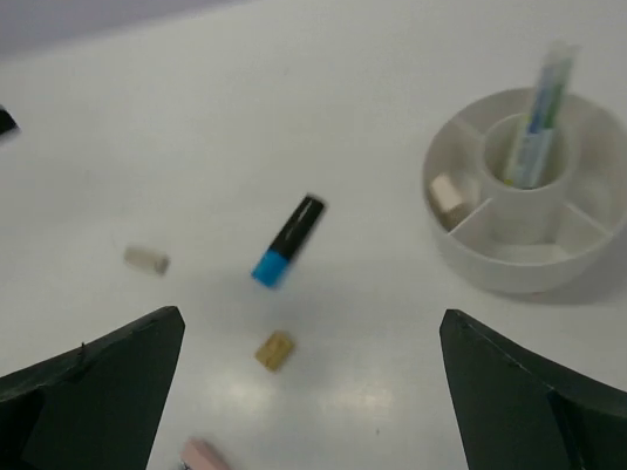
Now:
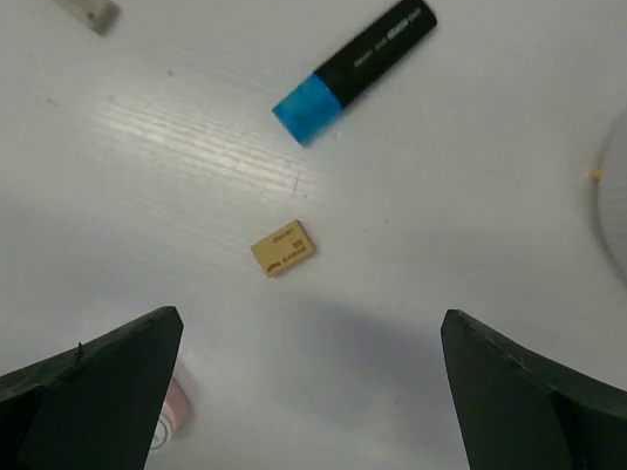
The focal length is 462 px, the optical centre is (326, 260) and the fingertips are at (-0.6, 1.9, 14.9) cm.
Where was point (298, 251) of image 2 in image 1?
[282, 346]
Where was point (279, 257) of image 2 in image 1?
[271, 354]
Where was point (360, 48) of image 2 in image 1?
[286, 228]
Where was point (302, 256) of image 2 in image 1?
[287, 349]
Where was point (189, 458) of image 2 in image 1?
out of view
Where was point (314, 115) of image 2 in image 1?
[274, 269]
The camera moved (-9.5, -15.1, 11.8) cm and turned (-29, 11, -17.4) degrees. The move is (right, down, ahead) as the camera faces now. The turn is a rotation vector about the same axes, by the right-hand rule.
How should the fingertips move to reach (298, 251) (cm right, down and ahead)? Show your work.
Same point in image 1: (282, 346)
Lens distortion: small
Without the rotation = (282, 346) rotated by (29, -11, 17.4) degrees = (197, 73)
Disparity in y = 73 - 251 = -178 px
Pixels from centre = 73 - 260 = -187 px
Depth = (focal length × move down - pixels from centre × move ahead) / disparity = (462 × (-15.1) - (-187) × 11.8) / (-178) = (-6976.2 - (-2206.6)) / (-178) = -4769.6 / (-178) = 26.8 cm
Right of the camera = (x - centre x) × depth / focal length = (298 - 326) × 26.8 / 462 = -1.6 cm
Down from the camera = (y - centre y) × depth / focal length = (251 - 260) × 26.8 / 462 = -0.5 cm
Offset = (right, down, depth) - fingertips = (-1.6, -0.5, 26.8) - (-0.6, 1.9, 14.9) = (-1.0, -2.4, 11.9) cm
Is that point where the fingertips would close? no
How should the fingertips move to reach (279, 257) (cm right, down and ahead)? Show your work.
Same point in image 1: (271, 354)
Lens distortion: small
Without the rotation = (271, 354) rotated by (29, -11, 17.4) degrees = (183, 78)
Disparity in y = 78 - 257 = -179 px
Pixels from centre = 78 - 260 = -182 px
Depth = (focal length × move down - pixels from centre × move ahead) / disparity = (462 × (-15.1) - (-182) × 11.8) / (-179) = (-6976.2 - (-2147.6)) / (-179) = -4828.6 / (-179) = 27.0 cm
Right of the camera = (x - centre x) × depth / focal length = (279 - 326) × 27.0 / 462 = -2.7 cm
Down from the camera = (y - centre y) × depth / focal length = (257 - 260) × 27.0 / 462 = -0.2 cm
Offset = (right, down, depth) - fingertips = (-2.7, -0.2, 27.0) - (-0.6, 1.9, 14.9) = (-2.1, -2.1, 12.1) cm
Is that point where the fingertips would close? no
